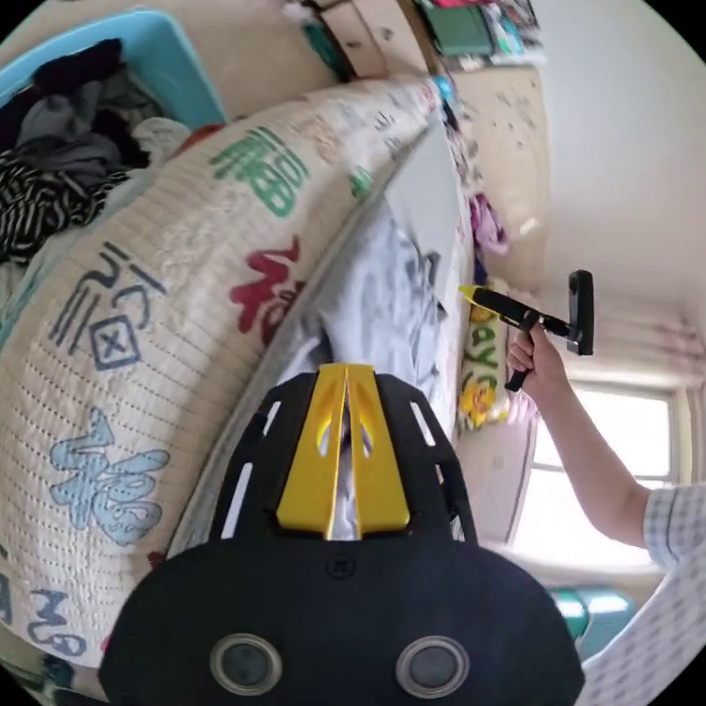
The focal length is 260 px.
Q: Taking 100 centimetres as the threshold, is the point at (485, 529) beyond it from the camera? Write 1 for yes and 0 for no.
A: 1
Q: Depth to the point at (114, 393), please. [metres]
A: 0.108 metres
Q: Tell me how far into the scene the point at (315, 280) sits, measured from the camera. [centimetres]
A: 25.1 centimetres
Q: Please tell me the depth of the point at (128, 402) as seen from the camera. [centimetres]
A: 11.4 centimetres
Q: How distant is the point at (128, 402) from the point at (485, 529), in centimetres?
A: 207.4 centimetres
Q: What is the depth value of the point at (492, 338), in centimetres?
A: 146.7 centimetres
